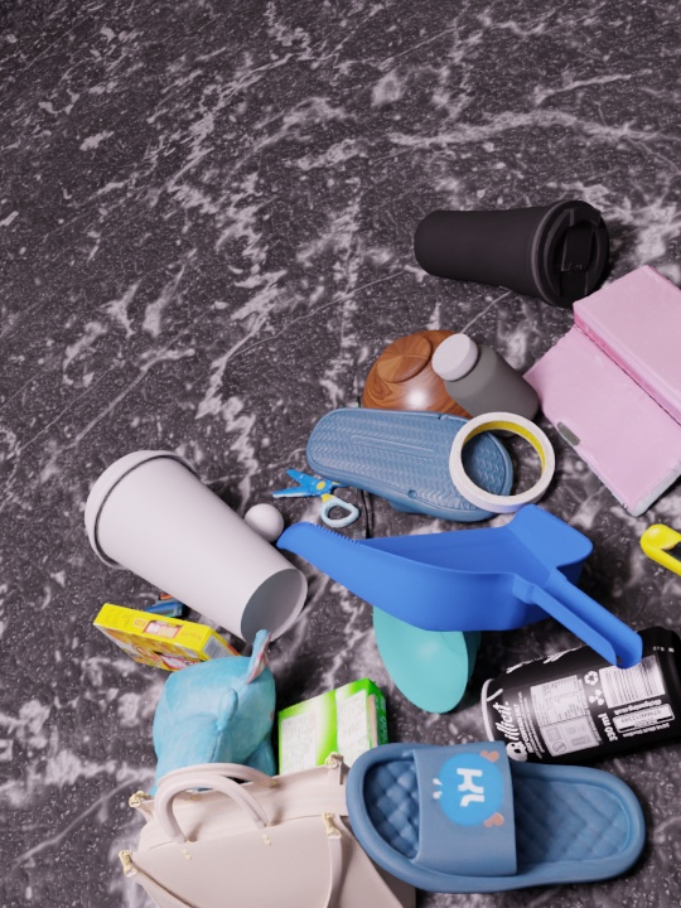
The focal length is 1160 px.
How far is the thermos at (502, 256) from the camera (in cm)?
121.2
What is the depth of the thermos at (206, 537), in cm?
112.2
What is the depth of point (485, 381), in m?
1.053
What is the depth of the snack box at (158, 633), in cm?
109.8
